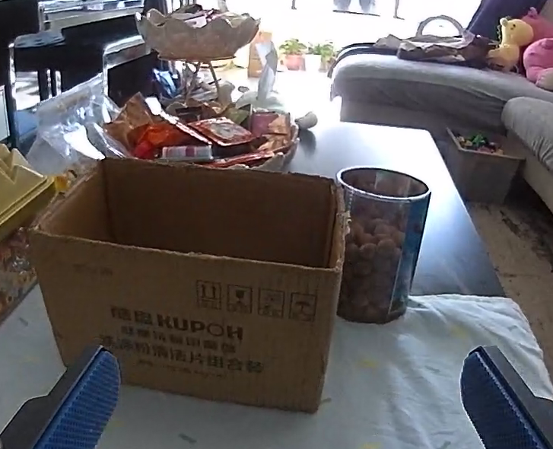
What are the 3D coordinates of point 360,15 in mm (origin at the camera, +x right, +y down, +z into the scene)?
(761, -1898, 3928)

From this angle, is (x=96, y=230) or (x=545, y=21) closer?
(x=96, y=230)

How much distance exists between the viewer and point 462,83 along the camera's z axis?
1764 mm

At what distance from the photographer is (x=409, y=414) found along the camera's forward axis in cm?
36.5

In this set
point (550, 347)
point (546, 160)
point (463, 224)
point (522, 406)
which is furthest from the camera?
point (546, 160)

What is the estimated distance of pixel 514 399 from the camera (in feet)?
0.279

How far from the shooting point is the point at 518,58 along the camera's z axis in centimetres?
214.6

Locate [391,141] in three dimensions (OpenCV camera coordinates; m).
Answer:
(0.258, -0.187, 1.022)

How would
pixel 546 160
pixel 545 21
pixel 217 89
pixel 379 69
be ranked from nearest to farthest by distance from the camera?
pixel 217 89
pixel 546 160
pixel 379 69
pixel 545 21

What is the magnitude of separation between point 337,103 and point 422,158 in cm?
117.0

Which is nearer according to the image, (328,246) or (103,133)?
(328,246)

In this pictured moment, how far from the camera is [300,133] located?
102.0 cm

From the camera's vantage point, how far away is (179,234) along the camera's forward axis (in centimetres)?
46.2

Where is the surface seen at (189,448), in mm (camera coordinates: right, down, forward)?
(-67, 172, 328)

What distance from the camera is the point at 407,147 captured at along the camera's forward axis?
0.993 m

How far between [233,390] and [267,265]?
5.13 inches

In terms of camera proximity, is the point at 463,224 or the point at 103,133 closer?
the point at 103,133

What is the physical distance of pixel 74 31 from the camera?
1929 millimetres

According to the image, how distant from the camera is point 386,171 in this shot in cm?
49.4

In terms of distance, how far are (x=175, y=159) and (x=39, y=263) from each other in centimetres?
30.0

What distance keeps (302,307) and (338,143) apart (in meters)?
0.721

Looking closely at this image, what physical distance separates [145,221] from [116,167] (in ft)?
0.202

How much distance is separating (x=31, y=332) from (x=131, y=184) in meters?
0.184
